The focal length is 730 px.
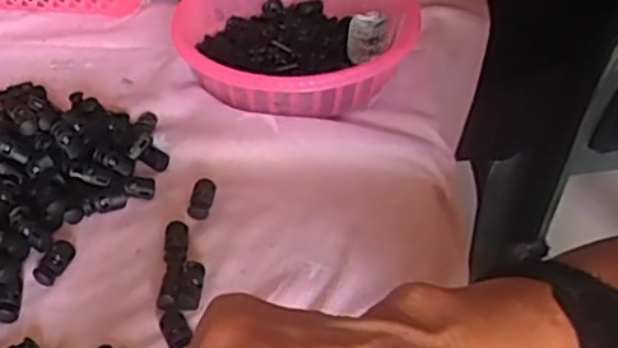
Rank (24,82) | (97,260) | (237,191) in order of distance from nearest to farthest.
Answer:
1. (97,260)
2. (237,191)
3. (24,82)

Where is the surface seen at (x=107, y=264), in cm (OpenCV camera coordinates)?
(-11.7, 5.2, 40.7)

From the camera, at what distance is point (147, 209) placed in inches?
17.24

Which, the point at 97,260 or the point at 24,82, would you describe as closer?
the point at 97,260

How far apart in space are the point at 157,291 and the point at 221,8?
0.867ft

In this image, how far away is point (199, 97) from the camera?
503 millimetres

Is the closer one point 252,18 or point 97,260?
point 97,260

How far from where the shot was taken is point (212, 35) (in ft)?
1.869

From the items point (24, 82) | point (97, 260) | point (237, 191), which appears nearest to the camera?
point (97, 260)

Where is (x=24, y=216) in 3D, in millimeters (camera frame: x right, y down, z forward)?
(-165, 24, 402)

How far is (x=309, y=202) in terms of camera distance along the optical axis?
44.9 cm

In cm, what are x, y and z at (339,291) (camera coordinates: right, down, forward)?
(1.5, 6.3, 39.6)

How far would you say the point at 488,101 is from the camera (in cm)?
72.3

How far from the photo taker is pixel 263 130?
47.7 cm

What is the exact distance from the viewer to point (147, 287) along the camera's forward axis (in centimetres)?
39.5

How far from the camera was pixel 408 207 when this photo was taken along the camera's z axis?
0.455 meters

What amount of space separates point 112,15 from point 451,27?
277 mm

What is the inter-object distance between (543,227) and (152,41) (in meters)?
0.453

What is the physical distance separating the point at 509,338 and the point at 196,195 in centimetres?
22.7

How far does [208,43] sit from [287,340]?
369 millimetres

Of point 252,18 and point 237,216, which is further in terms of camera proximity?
point 252,18

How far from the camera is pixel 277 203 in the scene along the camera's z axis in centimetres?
44.8

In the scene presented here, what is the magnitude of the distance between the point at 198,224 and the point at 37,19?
0.928 ft
